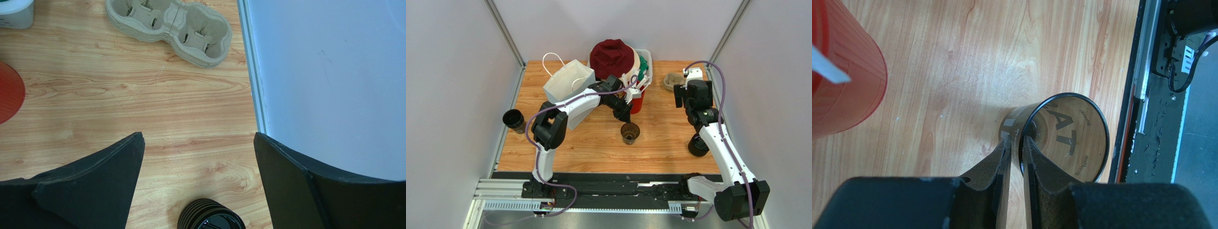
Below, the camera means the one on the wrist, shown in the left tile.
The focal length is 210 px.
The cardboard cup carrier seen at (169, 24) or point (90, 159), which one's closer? point (90, 159)
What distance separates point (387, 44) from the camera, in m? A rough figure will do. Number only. 0.28
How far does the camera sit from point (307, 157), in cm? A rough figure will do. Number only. 10
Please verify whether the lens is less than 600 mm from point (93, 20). Yes.
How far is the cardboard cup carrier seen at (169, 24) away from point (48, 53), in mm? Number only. 199
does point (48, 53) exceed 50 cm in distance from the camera No.
